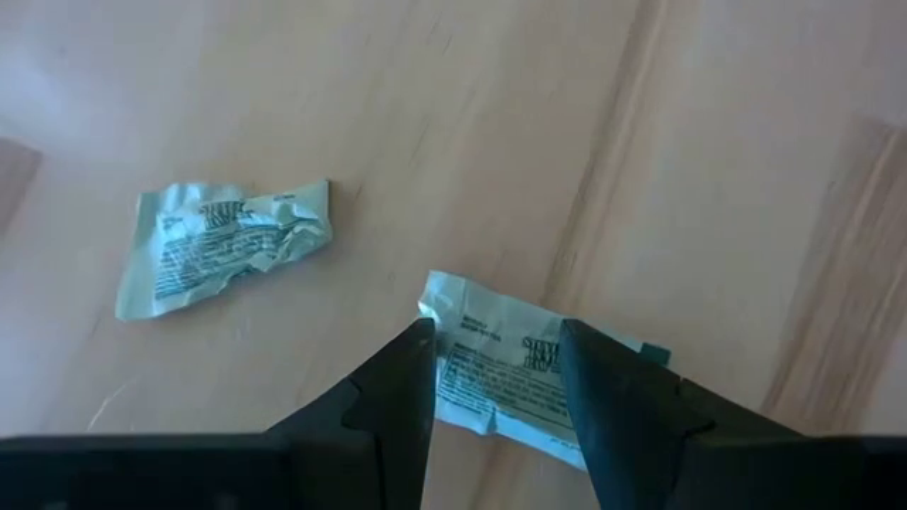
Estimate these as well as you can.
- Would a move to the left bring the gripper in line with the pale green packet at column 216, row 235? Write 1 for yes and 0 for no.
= 1
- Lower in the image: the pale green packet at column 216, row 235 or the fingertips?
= the fingertips
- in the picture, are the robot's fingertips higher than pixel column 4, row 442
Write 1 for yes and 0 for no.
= 1
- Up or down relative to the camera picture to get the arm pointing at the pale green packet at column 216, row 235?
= up
